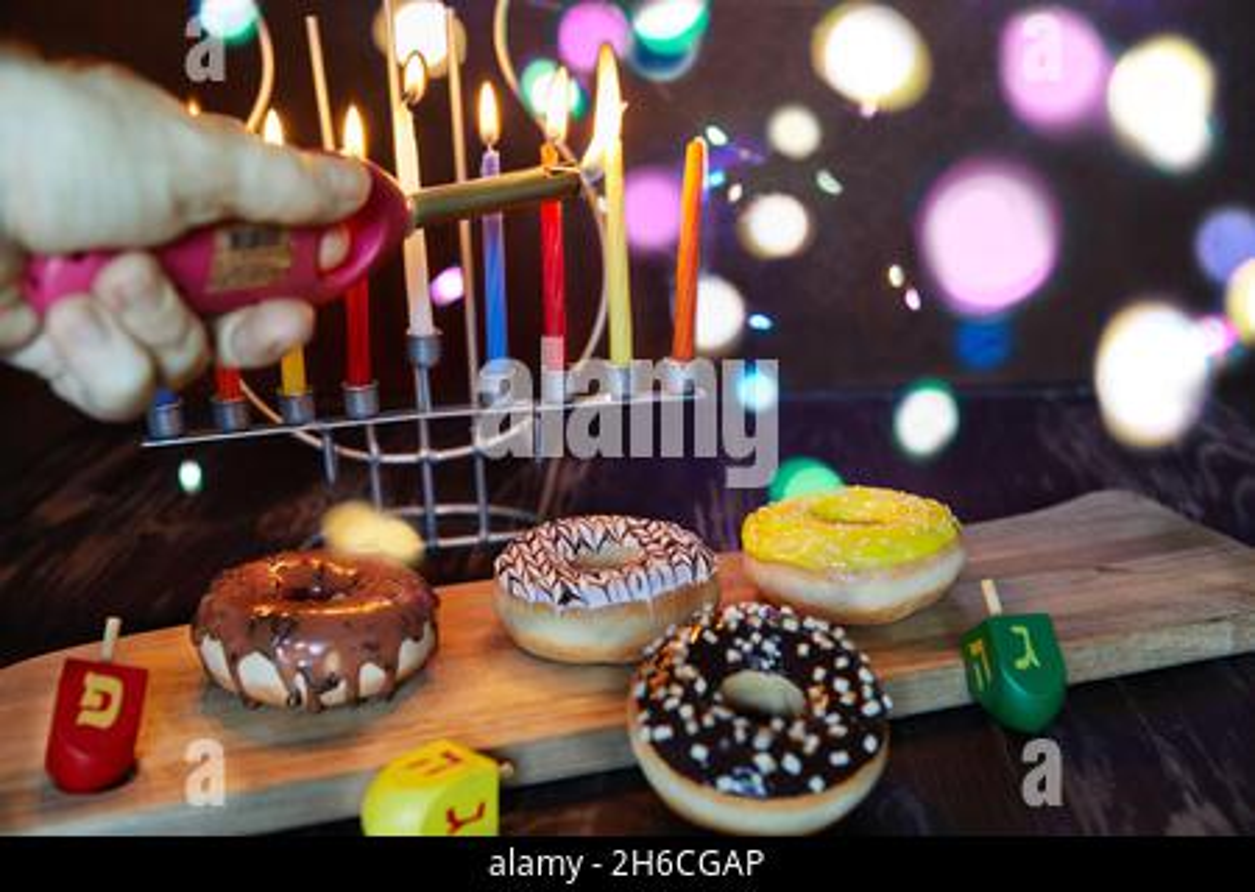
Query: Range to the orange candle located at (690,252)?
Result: About 29.6 inches from the camera.
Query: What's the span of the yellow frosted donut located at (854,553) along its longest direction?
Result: Around 3.3 inches, longest side.
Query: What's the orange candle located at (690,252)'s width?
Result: I'd say 0.3 inches.
